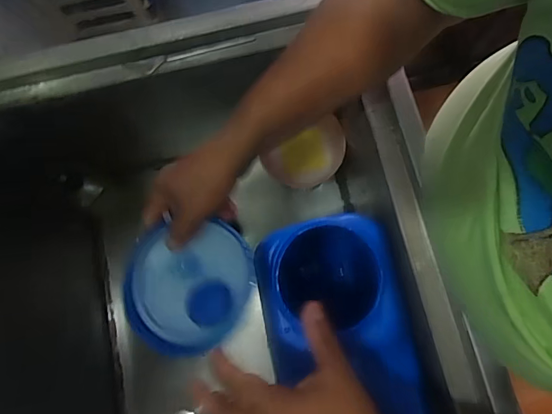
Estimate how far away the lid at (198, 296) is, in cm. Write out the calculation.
Edges: (207, 221), (206, 353)
Actual size ≈ 12.8 cm
Size in the image = √((207 - 206)² + (353 - 221)²) = 132 px
Focal length ≈ 410 px
Depth = focal length · actual size / size in the image = 410 · 12.8 / 132 = 39.8 cm
